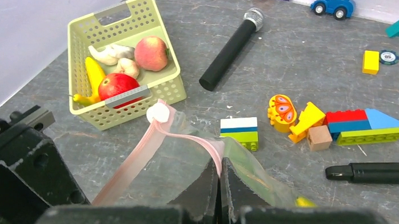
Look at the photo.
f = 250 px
- Can you see if the pinkish fruit @ [151, 53] is left of the fingertips?
1) No 2) Yes
- 2)
- What's the along-axis gap between the gripper tips and the basket @ [173, 90]?
1) 0.073 metres 2) 0.180 metres 3) 0.283 metres 4) 0.115 metres
- 3)
- What's the distance to the pinkish fruit @ [151, 53] from the camera position?
1) 0.514 metres 2) 0.327 metres
- 1)
- whats the distance gripper tips -> the tomato @ [113, 85]
1) 0.256 metres 2) 0.382 metres 3) 0.568 metres
- 2)
- In which direction and by how much should the end effector translate sideways to align with the basket @ [173, 90]?
1) right by 0.092 metres 2) left by 0.092 metres
- 2)
